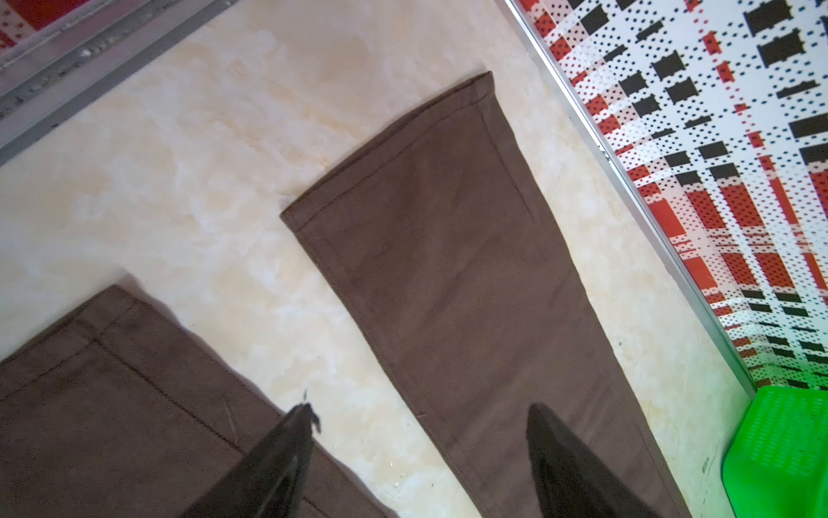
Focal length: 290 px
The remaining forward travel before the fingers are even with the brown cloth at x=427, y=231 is 0.17 metres.
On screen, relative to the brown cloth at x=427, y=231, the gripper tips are lower.
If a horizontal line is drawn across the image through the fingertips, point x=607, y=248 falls above it.
